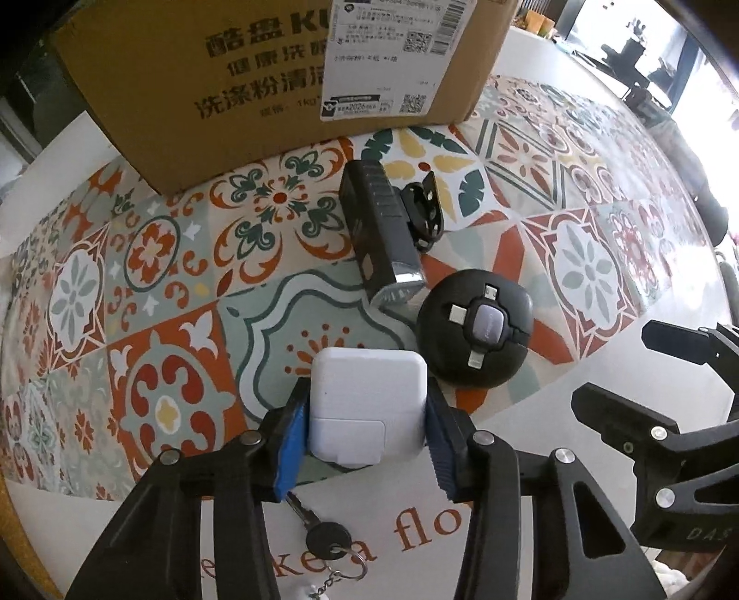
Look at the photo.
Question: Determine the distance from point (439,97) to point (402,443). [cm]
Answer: 20.1 cm

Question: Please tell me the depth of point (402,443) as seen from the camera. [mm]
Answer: 97 mm

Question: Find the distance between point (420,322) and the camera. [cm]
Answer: 11.9 cm

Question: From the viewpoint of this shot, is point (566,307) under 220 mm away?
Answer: Yes

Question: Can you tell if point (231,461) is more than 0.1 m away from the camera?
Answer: No

